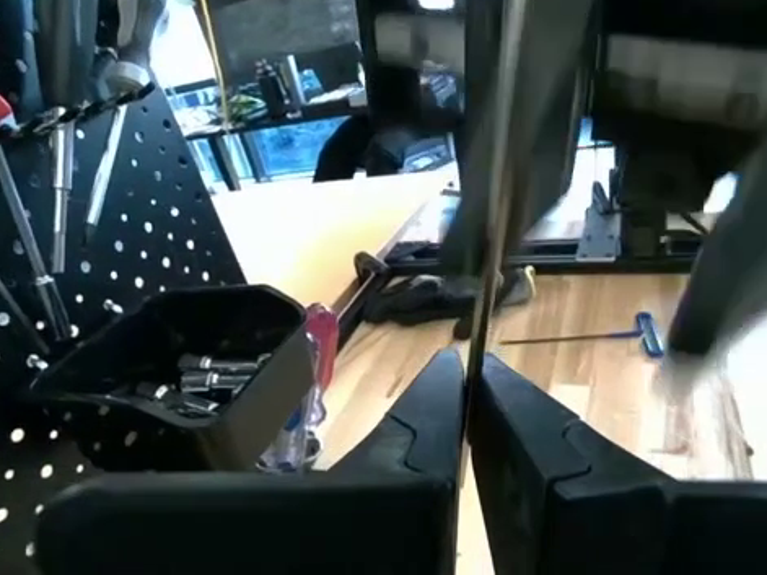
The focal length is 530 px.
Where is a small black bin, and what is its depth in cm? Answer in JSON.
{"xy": [238, 321], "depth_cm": 30.8}
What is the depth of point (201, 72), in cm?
322.8
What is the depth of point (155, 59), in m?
0.313
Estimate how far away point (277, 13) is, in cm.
297.9
